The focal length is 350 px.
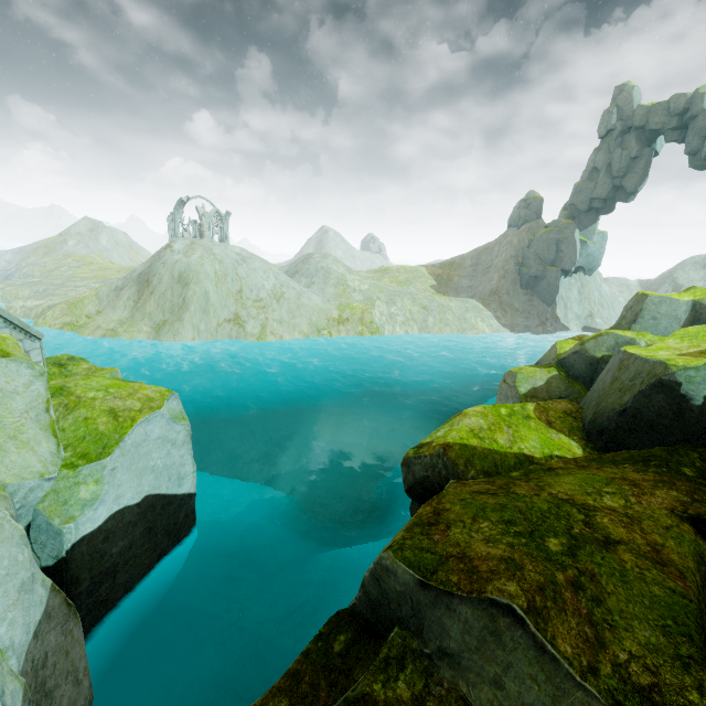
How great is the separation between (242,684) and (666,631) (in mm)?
10366

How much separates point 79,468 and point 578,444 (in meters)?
12.1

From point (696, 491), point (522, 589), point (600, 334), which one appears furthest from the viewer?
point (600, 334)

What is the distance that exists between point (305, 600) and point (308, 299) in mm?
29604

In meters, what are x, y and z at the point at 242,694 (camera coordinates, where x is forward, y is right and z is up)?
(9.29, -2.92, -8.98)

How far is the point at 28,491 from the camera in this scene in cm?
673

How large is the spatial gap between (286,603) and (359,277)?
38.2 meters

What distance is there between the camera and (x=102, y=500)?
24.5 ft

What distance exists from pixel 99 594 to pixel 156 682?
336 centimetres

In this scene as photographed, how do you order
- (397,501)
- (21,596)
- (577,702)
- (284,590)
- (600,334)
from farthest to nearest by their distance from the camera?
(397,501) → (600,334) → (284,590) → (21,596) → (577,702)

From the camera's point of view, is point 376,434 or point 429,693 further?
point 376,434

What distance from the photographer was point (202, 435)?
26141 mm

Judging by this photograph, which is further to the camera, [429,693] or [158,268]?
[158,268]

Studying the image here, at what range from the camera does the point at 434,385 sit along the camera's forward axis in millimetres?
35656

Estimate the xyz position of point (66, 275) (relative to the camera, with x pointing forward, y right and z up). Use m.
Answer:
(50.88, -41.26, 11.21)

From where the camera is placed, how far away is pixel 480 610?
402 centimetres

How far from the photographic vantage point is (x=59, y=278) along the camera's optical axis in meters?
48.7

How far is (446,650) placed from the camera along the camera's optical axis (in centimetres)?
429

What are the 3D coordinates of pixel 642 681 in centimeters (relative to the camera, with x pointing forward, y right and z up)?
(334, 274, -310)

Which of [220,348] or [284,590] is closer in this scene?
[284,590]

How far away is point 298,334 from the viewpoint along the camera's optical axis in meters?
35.0

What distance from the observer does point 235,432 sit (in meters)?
26.6

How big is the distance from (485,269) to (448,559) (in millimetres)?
56164
